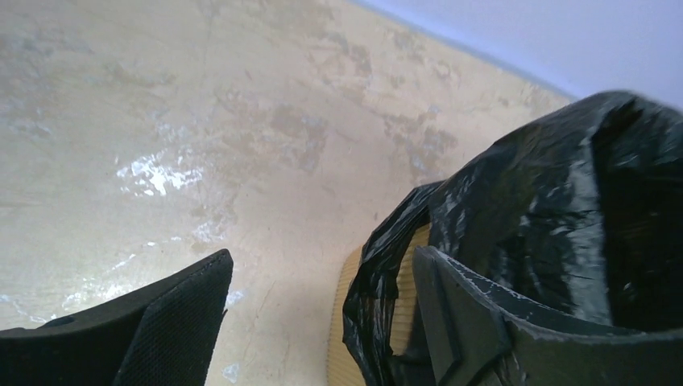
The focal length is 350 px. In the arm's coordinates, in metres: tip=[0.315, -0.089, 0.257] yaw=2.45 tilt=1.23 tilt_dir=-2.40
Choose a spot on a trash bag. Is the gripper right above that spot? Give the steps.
Trash bag: at (553, 216)
Where the gripper would land: (253, 297)
Error right in the picture ≈ 0.115 m
Error up in the picture ≈ 0.024 m
Picture right, in the arm's axes = (cos(yaw), sin(yaw)) = (cos(2.45), sin(2.45)) = (-0.770, 0.638)
Picture up, in the arm's axes = (-sin(yaw), cos(yaw)) = (-0.638, -0.770)
Move = error right × picture right + error up × picture up = 0.115 × (-0.770, 0.638) + 0.024 × (-0.638, -0.770) = (-0.104, 0.055) m
Target = tip + move = (0.315, -0.089) + (-0.104, 0.055) = (0.211, -0.034) m
Distance to move = √((-0.104)² + 0.055²) = 0.118 m
Lined up (within 0.02 m)? 0.118 ≥ 0.02, so no
